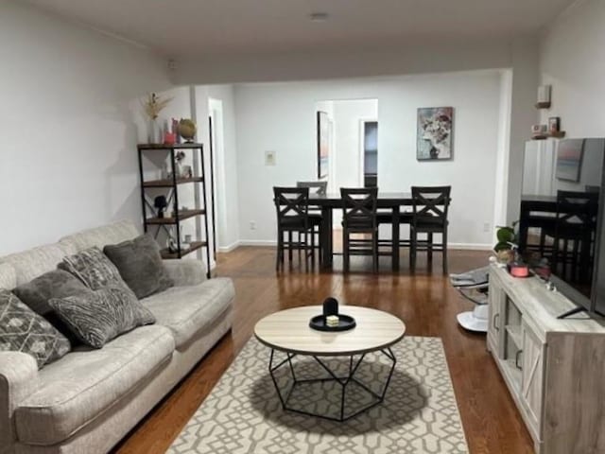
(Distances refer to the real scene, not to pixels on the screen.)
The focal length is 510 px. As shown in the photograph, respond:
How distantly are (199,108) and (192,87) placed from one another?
0.27 metres

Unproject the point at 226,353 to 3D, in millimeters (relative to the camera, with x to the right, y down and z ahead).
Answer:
(-560, 928, 3732)

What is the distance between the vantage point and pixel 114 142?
4.51 meters

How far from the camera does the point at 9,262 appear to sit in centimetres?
291

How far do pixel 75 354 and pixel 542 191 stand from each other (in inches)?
111

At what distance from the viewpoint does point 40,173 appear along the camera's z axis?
358 centimetres

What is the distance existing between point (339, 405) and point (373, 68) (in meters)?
3.44

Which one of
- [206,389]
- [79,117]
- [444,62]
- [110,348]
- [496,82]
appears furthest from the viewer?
[496,82]

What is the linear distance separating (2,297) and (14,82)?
5.21ft

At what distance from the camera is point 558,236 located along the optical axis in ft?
9.16

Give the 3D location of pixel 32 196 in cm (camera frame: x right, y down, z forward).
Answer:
(-186, -21, 351)

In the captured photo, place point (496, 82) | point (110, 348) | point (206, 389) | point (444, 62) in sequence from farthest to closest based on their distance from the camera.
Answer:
point (496, 82)
point (444, 62)
point (206, 389)
point (110, 348)

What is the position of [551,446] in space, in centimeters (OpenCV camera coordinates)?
(116, 102, 235)

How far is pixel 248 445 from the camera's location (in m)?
2.55

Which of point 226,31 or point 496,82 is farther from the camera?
point 496,82

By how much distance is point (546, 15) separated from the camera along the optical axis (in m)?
4.01

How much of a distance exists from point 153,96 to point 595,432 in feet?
14.9

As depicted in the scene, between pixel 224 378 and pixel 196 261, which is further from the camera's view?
pixel 196 261

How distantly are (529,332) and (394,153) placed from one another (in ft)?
16.7

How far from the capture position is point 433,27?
439 centimetres

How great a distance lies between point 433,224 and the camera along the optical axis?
5.96 meters

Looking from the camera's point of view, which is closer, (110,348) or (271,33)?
(110,348)

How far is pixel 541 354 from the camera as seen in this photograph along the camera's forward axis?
2.36 m
